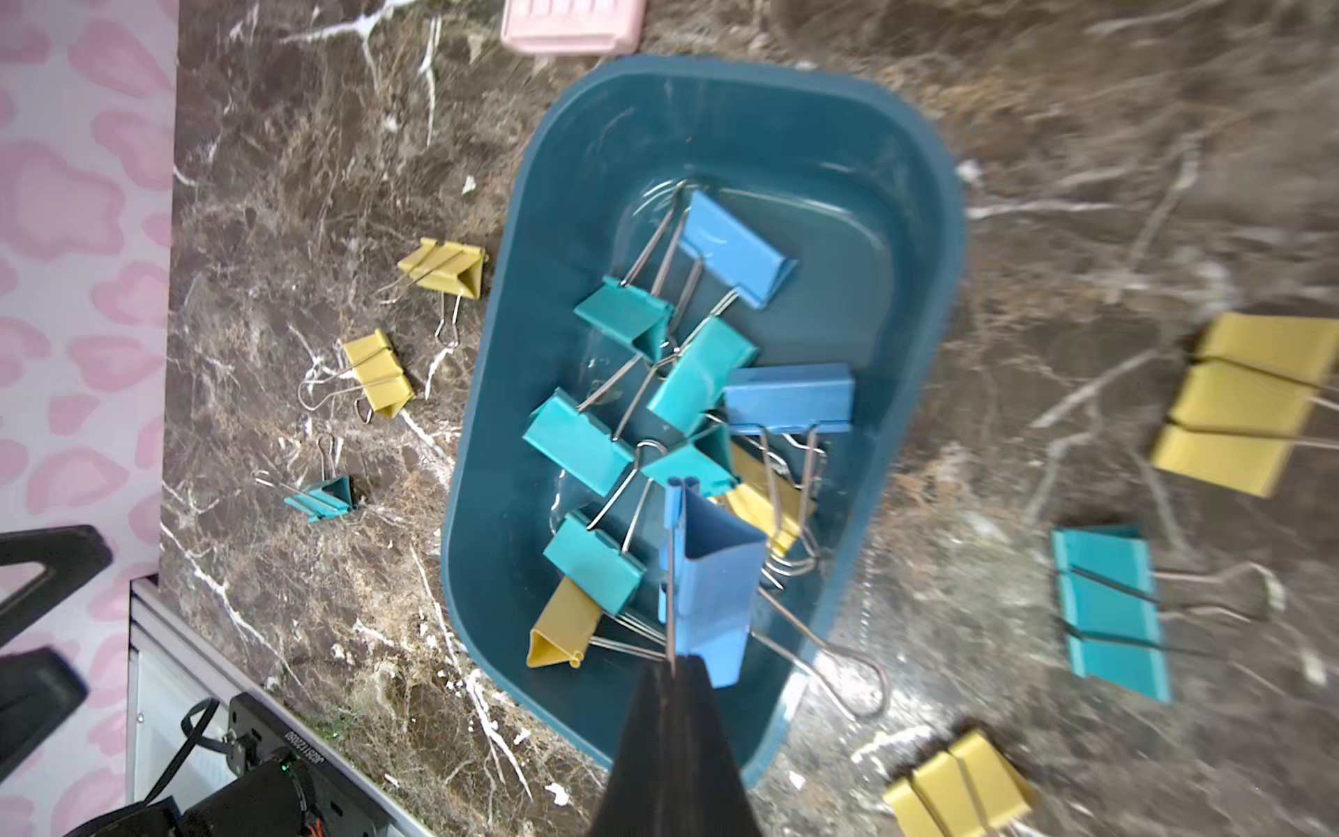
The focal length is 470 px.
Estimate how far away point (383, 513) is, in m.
0.339
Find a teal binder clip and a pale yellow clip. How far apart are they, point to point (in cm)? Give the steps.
Teal binder clip: at (699, 460), depth ~ 19.9 cm
Pale yellow clip: at (374, 364), depth ~ 31.3 cm
Difference in the image plane ~ 21.4 cm
Depth difference = 31.3 - 19.9 = 11.4 cm
Distance = sqrt(difference in the image plane**2 + depth difference**2) = sqrt(21.4**2 + 11.4**2) = 24.2 cm
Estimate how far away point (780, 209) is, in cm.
21.2
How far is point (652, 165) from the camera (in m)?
0.220
